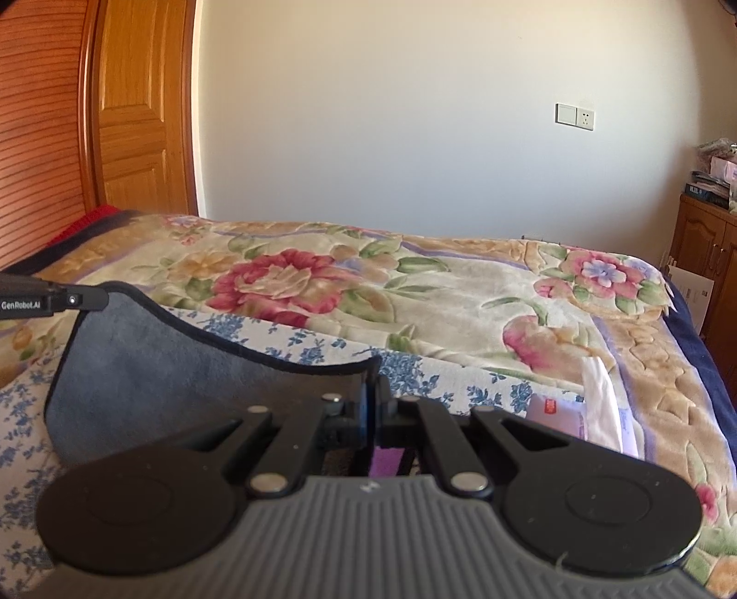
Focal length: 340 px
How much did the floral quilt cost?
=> Can't tell from the photo.
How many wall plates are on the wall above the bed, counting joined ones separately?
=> There are two wall plates side by side.
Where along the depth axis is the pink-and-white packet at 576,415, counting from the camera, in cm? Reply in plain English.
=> That's 19.2 cm.
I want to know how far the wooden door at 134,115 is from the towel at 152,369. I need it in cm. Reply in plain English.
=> It's about 164.4 cm.
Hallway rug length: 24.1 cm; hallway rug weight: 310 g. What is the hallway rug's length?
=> 24.1 cm
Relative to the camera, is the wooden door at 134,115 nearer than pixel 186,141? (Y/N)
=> Y
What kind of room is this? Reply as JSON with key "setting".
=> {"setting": "bedroom"}
